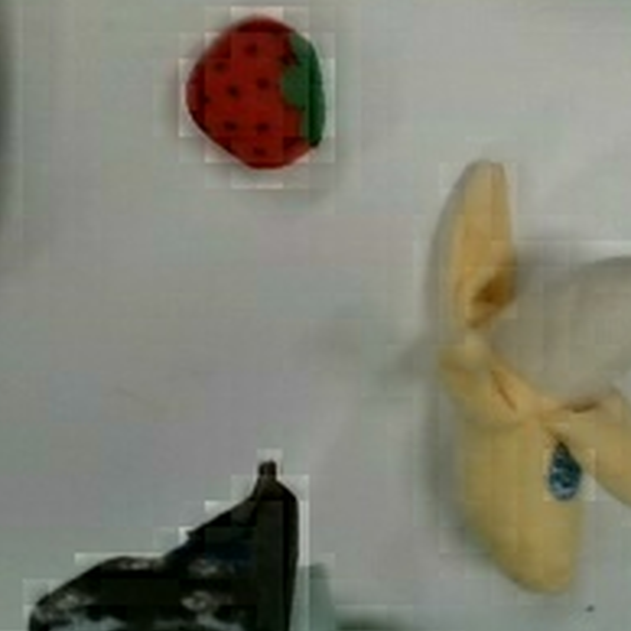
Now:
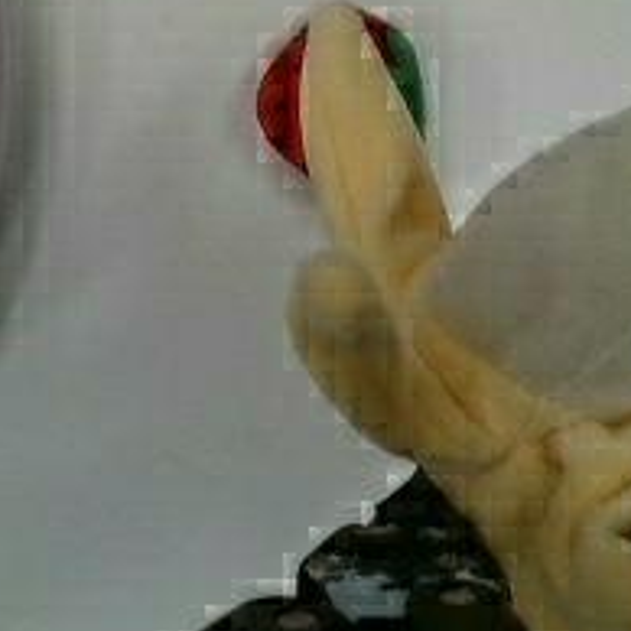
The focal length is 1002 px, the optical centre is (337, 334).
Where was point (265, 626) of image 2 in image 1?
on the gripper
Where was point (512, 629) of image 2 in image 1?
on the gripper
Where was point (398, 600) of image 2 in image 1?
on the gripper
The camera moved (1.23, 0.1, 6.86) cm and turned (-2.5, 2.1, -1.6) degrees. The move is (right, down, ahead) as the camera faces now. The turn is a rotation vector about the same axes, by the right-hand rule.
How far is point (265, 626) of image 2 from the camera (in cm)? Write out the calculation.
In image 1: it moves with the camera, so can't triangulate
Estimated depth ≈ 10.5 cm
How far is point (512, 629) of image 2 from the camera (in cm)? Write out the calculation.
In image 1: it moves with the camera, so can't triangulate
Estimated depth ≈ 10.6 cm
